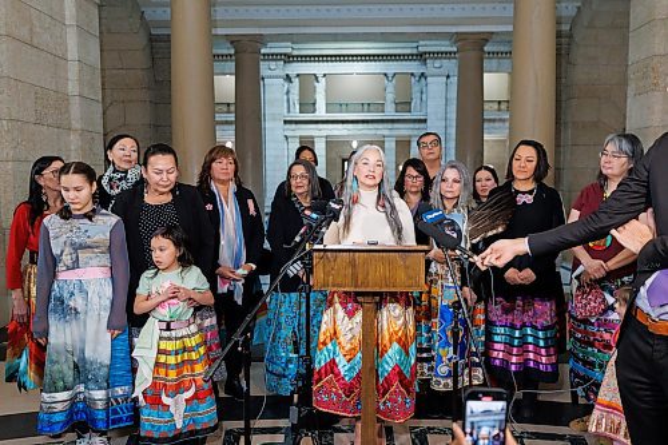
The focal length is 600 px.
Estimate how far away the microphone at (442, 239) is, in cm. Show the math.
Edges: (422, 220), (467, 258)
Actual span parallel to the image plane: about 23.0 cm
Apparent span = sqrt((467 - 422)^2 + (258 - 220)^2) = 59 px
Distance from the camera = focal length * actual span / apparent span = 600 * 23.0 / 59 = 233.9 cm
